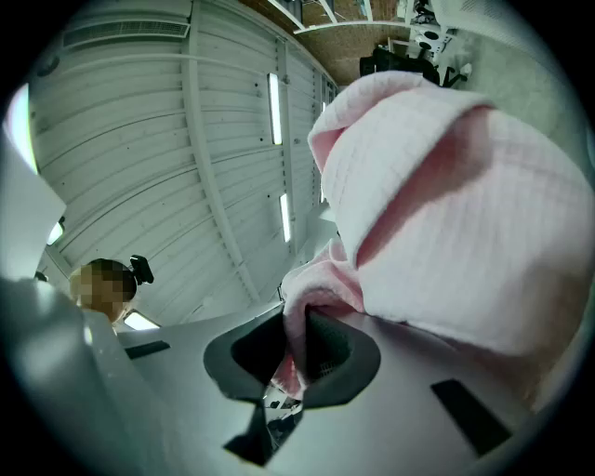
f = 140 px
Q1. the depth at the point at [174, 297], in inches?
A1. 63.5

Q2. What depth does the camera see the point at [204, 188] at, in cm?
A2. 167.8

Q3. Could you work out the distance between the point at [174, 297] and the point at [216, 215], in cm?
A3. 142.2

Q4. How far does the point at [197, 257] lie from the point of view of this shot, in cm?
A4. 190.6

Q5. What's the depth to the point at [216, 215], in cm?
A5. 192.0

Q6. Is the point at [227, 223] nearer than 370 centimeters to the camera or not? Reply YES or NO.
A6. YES.

